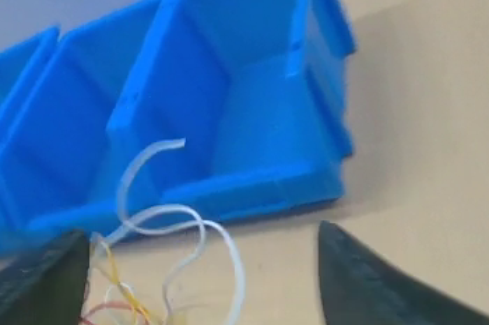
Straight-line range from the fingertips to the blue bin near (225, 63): 17.7 inches.
